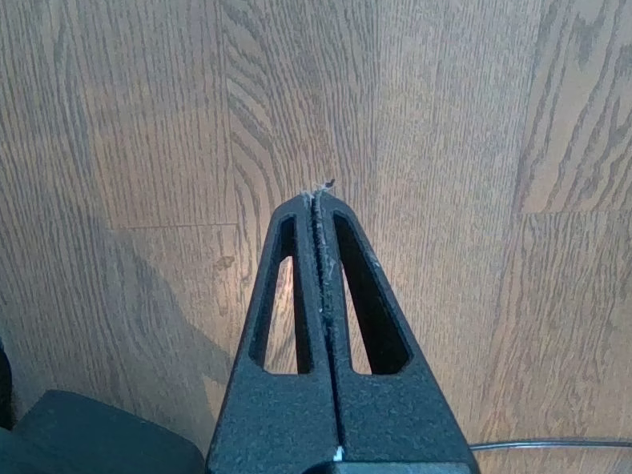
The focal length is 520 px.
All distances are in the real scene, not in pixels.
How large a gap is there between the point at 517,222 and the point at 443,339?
0.14 metres

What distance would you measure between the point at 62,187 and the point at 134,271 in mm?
103

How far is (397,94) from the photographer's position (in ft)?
1.40

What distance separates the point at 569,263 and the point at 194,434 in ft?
1.41

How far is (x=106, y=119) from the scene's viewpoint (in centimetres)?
42.4

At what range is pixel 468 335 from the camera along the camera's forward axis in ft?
1.74

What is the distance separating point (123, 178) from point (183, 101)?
0.296ft

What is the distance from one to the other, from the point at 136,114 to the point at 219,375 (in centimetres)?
28.2

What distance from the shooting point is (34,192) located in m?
0.45

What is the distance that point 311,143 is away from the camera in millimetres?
440

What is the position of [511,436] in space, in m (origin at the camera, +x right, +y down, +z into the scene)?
(0.217, 0.224, 0.593)

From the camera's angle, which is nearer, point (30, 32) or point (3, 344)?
point (30, 32)

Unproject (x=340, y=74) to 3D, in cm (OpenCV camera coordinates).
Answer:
(1.9, -13.2, 41.7)

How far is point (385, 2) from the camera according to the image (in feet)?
1.30

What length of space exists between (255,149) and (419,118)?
140mm

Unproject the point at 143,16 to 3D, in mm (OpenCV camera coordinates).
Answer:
(-136, -175, 391)

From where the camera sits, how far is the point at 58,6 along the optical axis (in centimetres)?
38.5

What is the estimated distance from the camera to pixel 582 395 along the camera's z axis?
22.60 inches

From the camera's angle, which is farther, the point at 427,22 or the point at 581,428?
the point at 581,428

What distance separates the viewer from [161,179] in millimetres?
448
